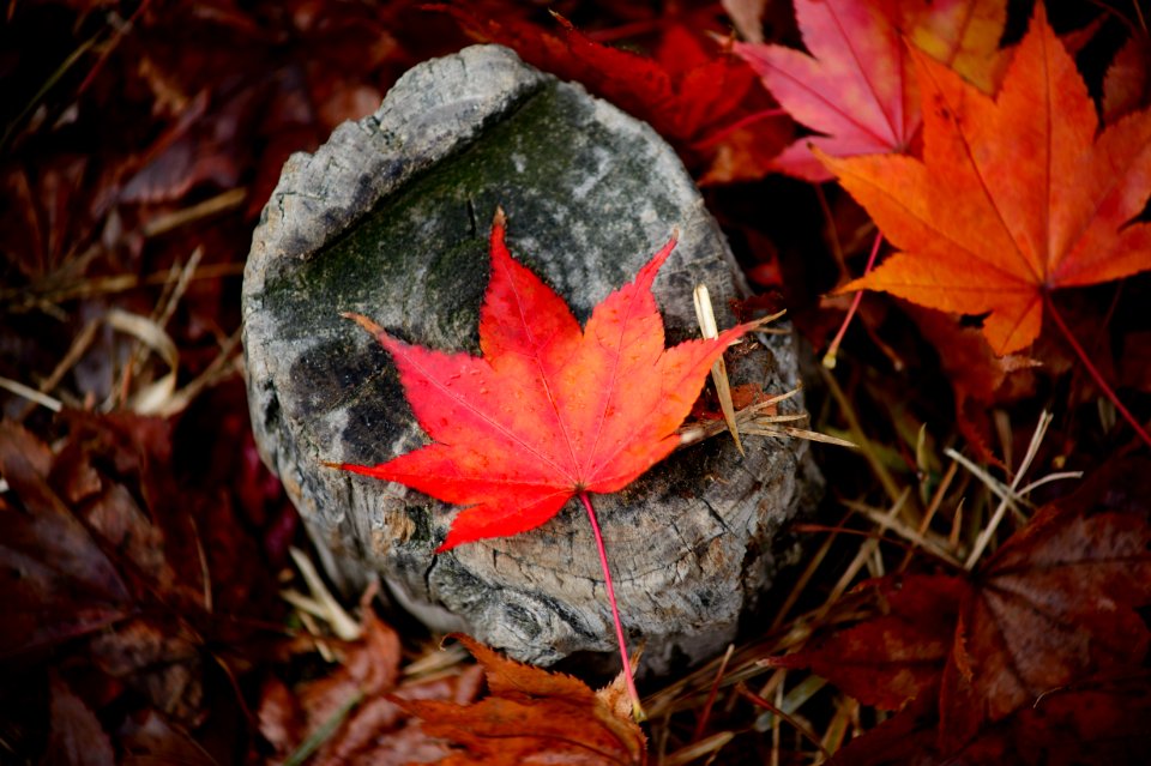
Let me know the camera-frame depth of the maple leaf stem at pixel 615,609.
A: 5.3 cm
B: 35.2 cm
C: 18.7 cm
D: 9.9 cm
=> C
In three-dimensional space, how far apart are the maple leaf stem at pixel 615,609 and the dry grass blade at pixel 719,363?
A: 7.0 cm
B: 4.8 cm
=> B
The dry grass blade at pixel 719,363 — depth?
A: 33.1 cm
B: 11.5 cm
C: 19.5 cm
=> C
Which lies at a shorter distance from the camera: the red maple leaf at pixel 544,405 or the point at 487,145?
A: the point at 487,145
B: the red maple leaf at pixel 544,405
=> B
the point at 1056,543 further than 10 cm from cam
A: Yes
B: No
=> A
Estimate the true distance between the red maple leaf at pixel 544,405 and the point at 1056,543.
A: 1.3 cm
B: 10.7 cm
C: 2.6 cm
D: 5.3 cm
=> B
